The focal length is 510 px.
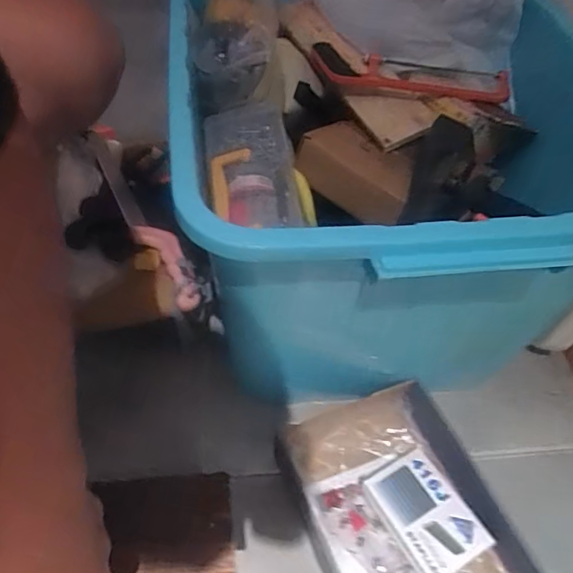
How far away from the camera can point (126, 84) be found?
43.91 inches

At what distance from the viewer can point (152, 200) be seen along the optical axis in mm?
735

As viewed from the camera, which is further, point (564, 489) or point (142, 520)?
point (564, 489)

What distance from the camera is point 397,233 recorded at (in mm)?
383

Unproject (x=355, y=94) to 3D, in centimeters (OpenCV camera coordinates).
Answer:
(8.3, -23.5, 61.9)

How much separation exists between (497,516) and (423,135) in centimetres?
42.9

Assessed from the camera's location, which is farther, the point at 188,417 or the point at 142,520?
the point at 188,417

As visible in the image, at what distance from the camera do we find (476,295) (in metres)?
0.49

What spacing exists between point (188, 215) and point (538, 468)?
0.56m

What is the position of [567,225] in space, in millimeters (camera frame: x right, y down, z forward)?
(207, -47, 399)

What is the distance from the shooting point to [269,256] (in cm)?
37.7

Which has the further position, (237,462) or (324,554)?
(237,462)

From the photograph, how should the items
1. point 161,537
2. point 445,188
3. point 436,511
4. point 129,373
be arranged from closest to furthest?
point 161,537, point 445,188, point 436,511, point 129,373

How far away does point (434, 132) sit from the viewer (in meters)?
0.60

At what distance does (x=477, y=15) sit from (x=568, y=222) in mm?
360

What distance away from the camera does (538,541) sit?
2.119ft

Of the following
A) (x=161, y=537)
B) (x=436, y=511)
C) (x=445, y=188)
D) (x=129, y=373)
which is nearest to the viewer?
(x=161, y=537)

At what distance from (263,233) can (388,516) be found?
386 mm

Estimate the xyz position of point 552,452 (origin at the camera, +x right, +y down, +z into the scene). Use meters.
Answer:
(0.327, 0.204, 0.686)

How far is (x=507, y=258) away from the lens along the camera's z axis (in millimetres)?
398

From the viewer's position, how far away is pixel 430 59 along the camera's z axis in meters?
0.64

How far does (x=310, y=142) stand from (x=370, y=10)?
0.21m

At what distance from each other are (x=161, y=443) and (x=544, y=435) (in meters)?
0.48
